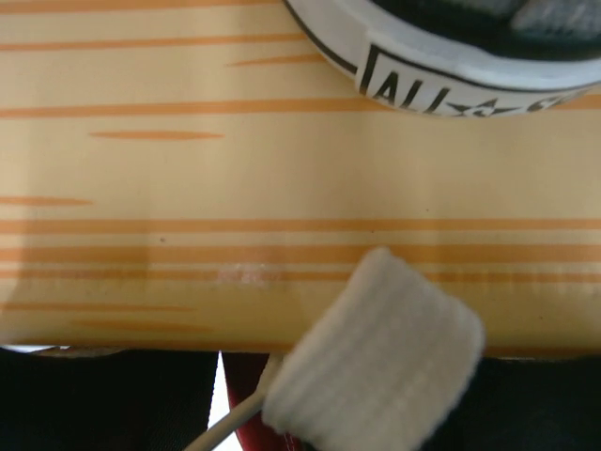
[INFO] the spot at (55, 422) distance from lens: 51 mm
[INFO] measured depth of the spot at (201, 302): 58 mm
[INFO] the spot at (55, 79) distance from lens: 63 mm
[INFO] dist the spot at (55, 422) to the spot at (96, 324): 14 mm
